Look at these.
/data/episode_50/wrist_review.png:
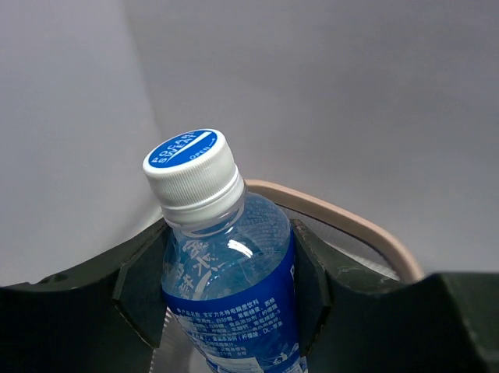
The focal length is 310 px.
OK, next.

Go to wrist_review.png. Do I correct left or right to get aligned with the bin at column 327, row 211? right
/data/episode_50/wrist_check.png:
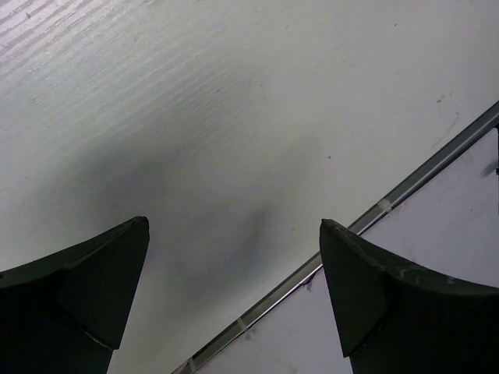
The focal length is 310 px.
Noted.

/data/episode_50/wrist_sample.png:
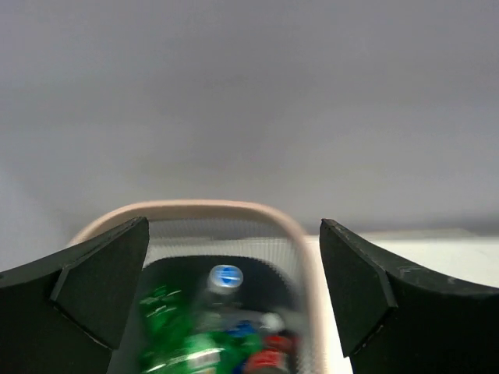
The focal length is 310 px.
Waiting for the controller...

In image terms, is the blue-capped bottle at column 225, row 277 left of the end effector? yes
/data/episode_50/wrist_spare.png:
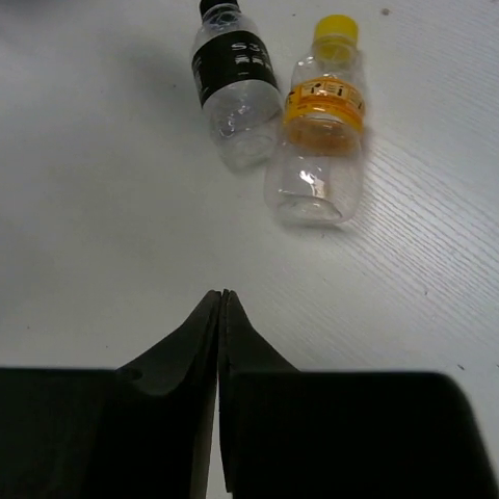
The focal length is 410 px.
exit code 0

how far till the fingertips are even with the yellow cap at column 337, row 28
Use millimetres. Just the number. 223
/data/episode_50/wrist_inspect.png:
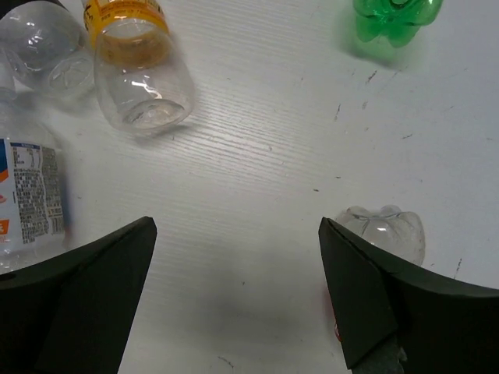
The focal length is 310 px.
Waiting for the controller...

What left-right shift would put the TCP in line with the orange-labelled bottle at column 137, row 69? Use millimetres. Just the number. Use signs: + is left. +80
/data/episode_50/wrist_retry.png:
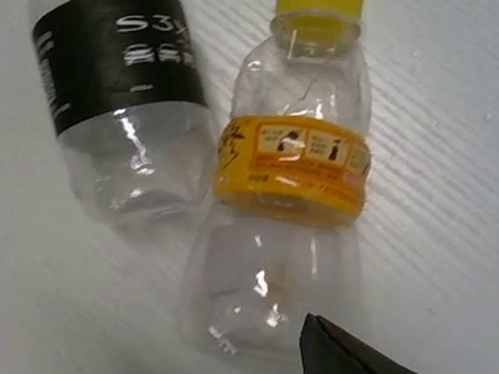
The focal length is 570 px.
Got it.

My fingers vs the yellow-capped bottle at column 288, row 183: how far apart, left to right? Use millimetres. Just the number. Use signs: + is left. -45
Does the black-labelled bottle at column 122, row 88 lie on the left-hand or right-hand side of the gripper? left
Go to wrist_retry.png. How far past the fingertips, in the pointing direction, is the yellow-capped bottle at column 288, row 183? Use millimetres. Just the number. 59
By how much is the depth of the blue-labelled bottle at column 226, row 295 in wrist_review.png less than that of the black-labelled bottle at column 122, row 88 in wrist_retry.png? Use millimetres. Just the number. 95
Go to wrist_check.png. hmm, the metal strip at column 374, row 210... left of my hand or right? right
